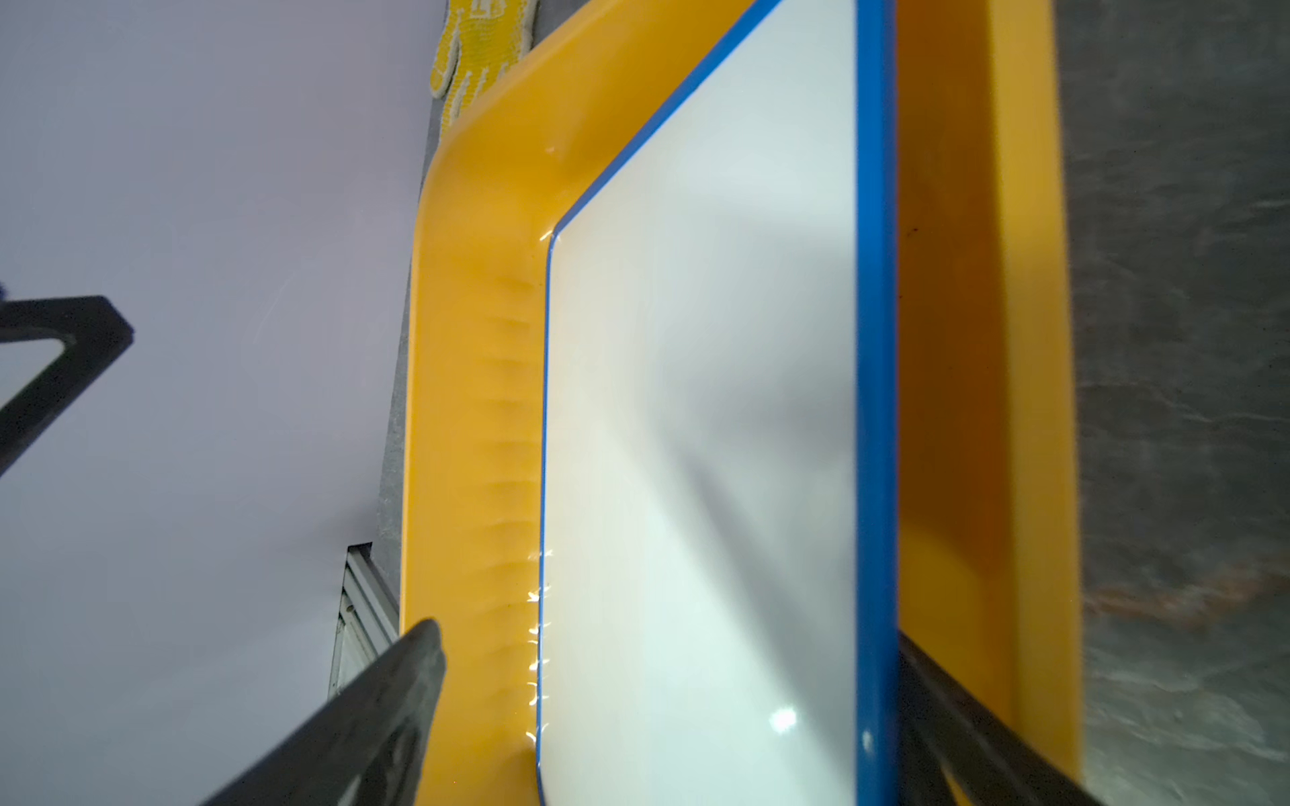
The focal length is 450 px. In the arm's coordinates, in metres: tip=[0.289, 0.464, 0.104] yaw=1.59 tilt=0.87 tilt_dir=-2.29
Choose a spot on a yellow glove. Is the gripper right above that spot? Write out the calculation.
Yellow glove: at (486, 40)
Going straight down, the gripper lands at: (726, 609)
Error right in the picture ≈ -0.218 m
Error up in the picture ≈ 0.298 m
Picture right, in the arm's axes = (cos(yaw), sin(yaw)) = (cos(1.59), sin(1.59)) = (-0.019, 1.000)
Picture up, in the arm's axes = (-sin(yaw), cos(yaw)) = (-1.000, -0.019)
Move = error right × picture right + error up × picture up = -0.218 × (-0.019, 1.000) + 0.298 × (-1.000, -0.019) = (-0.294, -0.224) m
Goal = tip + move = (0.289, 0.464) + (-0.294, -0.224) = (-0.005, 0.240) m
Distance to move = √((-0.294)² + (-0.224)²) = 0.370 m
Lined up (within 0.02 m)? 0.370 ≥ 0.02, so no
